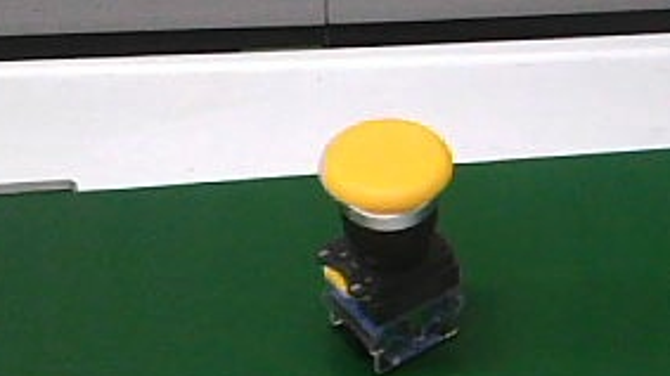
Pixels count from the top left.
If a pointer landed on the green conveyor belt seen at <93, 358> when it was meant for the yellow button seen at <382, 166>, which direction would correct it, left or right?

right

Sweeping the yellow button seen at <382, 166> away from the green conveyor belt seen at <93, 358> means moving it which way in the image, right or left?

right

